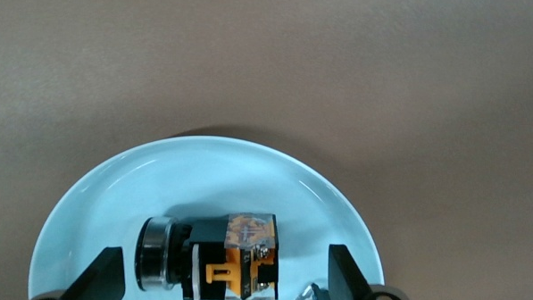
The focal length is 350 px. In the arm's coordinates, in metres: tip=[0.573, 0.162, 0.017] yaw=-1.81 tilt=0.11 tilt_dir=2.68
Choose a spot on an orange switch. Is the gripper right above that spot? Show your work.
Orange switch: pixel (216, 258)
Going straight down, the gripper lands at: (228, 252)
Gap right in the picture ≈ -0.005 m
Gap up in the picture ≈ 0.000 m
Picture right, in the arm's axes = (cos(yaw), sin(yaw)) = (cos(-1.81), sin(-1.81)) = (-0.237, -0.972)
Picture up, in the arm's axes = (-sin(yaw), cos(yaw)) = (0.972, -0.237)
Move = gap right * picture right + gap up * picture up = -0.005 * (-0.237, -0.972) + 0.000 * (0.972, -0.237) = (0.001, 0.005) m
New position = tip + move = (0.573, 0.162) + (0.001, 0.005) = (0.574, 0.167) m
Distance to move = sqrt(0.001^2 + 0.005^2) = 0.005 m
Lined up (within 0.02 m)? 0.005 < 0.02, so yes
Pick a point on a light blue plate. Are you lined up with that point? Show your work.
Light blue plate: pixel (96, 199)
Going straight down, the gripper lands at: (228, 252)
Gap right in the picture ≈ -0.074 m
Gap up in the picture ≈ 0.016 m
Picture right, in the arm's axes = (cos(yaw), sin(yaw)) = (cos(-1.81), sin(-1.81)) = (-0.237, -0.972)
Picture up, in the arm's axes = (-sin(yaw), cos(yaw)) = (0.972, -0.237)
Move = gap right * picture right + gap up * picture up = -0.074 * (-0.237, -0.972) + 0.016 * (0.972, -0.237) = (0.033, 0.068) m
New position = tip + move = (0.573, 0.162) + (0.033, 0.068) = (0.606, 0.230) m
Distance to move = sqrt(0.033^2 + 0.068^2) = 0.076 m
Lined up (within 0.02 m)? 0.076 >= 0.02, so no
